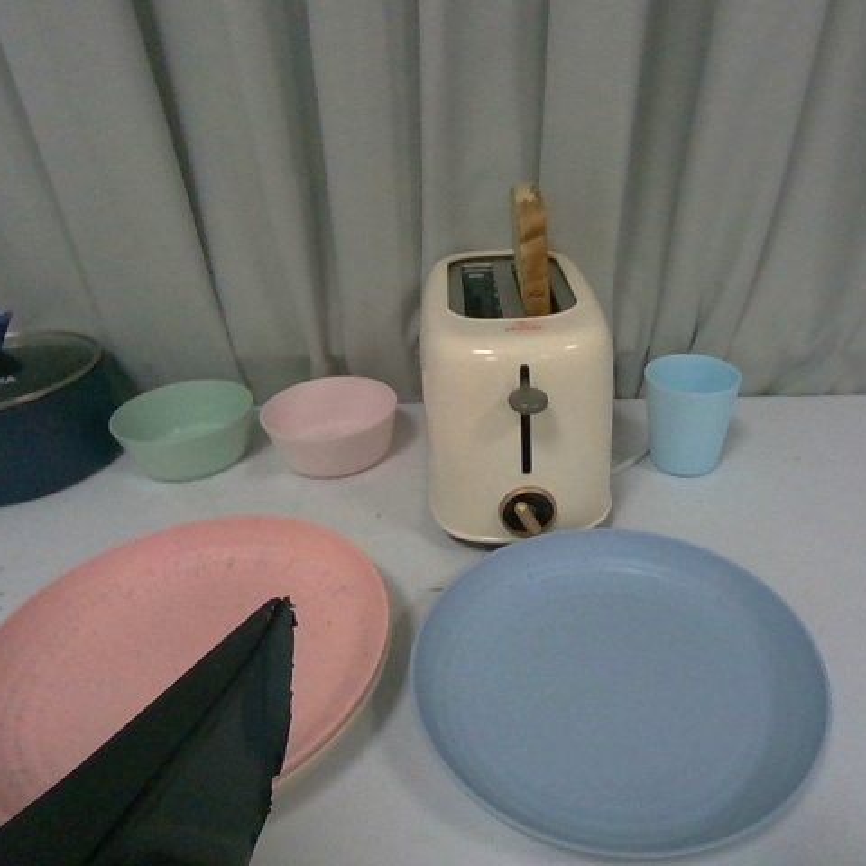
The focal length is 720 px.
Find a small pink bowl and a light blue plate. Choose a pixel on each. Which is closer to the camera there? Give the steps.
Small pink bowl: pixel (327, 446), depth ≈ 59.7 cm
Light blue plate: pixel (619, 690), depth ≈ 40.7 cm
Comparison: 40.7 < 59.7
Closer: light blue plate
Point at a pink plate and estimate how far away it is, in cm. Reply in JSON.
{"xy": [83, 657], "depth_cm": 43.0}
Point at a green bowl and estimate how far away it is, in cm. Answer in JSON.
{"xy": [156, 424], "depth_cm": 66.0}
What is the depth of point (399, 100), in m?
0.564
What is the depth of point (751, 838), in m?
0.334
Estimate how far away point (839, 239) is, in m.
0.627
